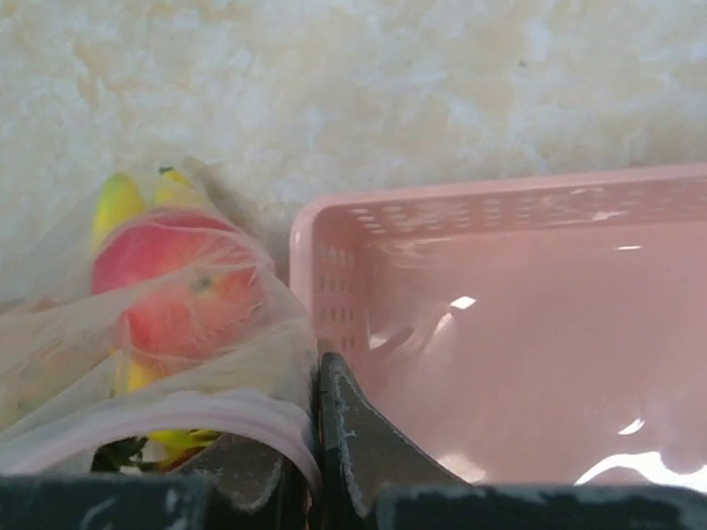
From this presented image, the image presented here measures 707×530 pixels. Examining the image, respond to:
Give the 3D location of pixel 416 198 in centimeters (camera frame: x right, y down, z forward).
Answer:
(2.8, -3.0, 26.5)

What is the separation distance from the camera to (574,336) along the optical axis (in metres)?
0.31

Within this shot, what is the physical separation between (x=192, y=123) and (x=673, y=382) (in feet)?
1.04

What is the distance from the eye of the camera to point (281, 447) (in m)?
0.09

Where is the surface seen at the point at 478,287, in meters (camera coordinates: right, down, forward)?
(0.069, 0.013, 0.325)

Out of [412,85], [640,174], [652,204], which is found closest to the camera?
[640,174]

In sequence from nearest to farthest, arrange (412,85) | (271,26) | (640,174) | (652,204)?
(640,174) → (652,204) → (412,85) → (271,26)

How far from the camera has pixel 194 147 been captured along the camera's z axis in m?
0.37

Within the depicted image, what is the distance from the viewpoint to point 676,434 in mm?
296

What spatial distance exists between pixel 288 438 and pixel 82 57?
1.301ft

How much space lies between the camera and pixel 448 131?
1.108ft

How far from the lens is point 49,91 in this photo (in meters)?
0.40

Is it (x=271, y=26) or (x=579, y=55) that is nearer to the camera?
(x=579, y=55)

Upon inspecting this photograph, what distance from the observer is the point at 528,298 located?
319mm

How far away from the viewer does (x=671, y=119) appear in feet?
1.02

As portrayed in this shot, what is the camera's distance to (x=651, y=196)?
0.848ft

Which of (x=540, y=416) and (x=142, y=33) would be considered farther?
(x=142, y=33)

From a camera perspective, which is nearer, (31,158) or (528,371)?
(528,371)

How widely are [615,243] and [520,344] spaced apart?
73mm

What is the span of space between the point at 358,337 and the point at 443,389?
5.5 centimetres

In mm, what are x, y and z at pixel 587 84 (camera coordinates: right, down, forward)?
(127, -98, 323)

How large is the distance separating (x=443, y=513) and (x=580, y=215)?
0.28m

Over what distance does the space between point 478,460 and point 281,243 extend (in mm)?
168
